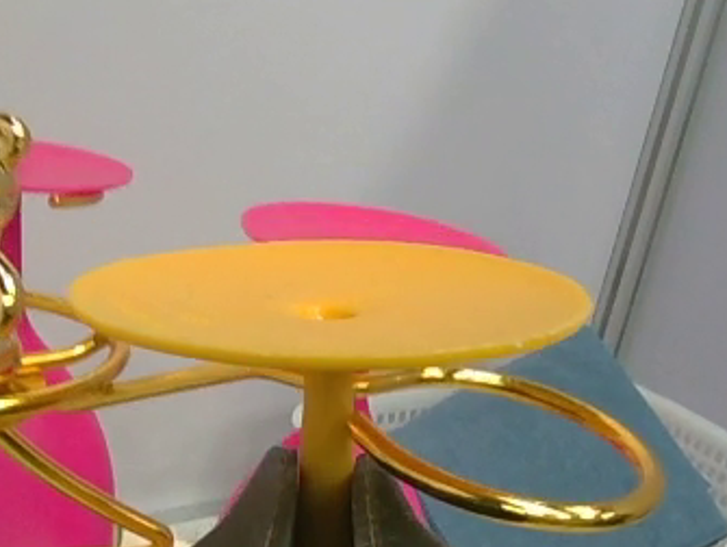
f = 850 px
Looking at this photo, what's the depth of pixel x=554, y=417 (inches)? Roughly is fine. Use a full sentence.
Pixel x=554, y=417 lies at roughly 25 in from the camera.

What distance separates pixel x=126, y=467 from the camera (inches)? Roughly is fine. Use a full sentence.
The depth of pixel x=126, y=467 is 24 in.

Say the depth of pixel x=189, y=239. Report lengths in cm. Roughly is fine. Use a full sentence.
From where the picture was taken, pixel x=189, y=239 is about 57 cm away.

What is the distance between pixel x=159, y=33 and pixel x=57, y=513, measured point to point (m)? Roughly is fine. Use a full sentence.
The estimated distance from pixel x=57, y=513 to pixel x=159, y=33 is 0.33 m.

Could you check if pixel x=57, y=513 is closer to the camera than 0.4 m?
Yep

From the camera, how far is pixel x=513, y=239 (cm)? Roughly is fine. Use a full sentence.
Pixel x=513, y=239 has a depth from the camera of 77 cm.

